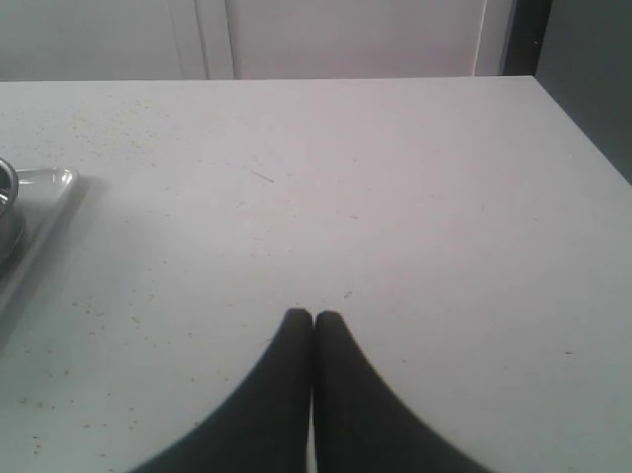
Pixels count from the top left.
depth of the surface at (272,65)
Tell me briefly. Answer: From the viewpoint of this photo, the surface at (272,65) is 82 cm away.
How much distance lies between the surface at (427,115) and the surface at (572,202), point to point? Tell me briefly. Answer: The estimated distance from the surface at (572,202) to the surface at (427,115) is 21 cm.
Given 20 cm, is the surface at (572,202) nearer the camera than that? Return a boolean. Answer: False
